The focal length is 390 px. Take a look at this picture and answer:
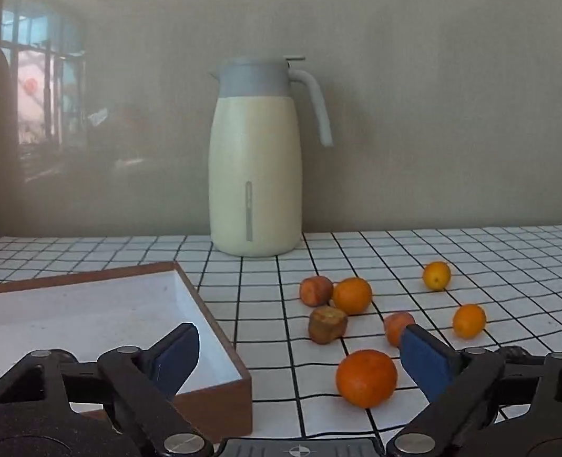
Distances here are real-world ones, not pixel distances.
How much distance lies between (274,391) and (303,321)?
0.11 m

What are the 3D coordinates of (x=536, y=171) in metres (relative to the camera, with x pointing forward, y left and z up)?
(0.665, -0.512, 0.117)

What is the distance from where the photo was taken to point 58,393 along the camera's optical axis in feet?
0.23

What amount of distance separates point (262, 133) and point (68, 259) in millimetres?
332

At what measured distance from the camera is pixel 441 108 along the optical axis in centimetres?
62.9

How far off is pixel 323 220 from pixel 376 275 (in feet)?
0.69

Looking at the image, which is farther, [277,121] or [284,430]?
[277,121]

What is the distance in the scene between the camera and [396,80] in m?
0.61

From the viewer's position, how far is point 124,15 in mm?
565

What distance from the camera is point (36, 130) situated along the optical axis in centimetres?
60.5

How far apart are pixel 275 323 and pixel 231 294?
8.1 centimetres

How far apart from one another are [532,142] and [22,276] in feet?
2.96

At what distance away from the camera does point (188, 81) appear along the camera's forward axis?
602 millimetres

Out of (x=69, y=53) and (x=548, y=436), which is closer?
(x=548, y=436)

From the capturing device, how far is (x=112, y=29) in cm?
57.0

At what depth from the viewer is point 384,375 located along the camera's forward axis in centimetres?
24.0

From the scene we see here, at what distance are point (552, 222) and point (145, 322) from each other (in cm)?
78.6

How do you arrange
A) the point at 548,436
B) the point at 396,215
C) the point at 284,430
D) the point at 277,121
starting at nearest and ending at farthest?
the point at 548,436 → the point at 284,430 → the point at 277,121 → the point at 396,215

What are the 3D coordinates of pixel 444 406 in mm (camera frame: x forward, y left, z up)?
(70, -33, -36)

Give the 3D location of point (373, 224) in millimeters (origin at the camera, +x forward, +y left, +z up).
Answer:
(675, -160, 7)

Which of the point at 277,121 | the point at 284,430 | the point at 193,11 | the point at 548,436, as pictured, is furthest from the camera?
the point at 193,11

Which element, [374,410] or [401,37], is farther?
[401,37]

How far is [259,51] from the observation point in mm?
595
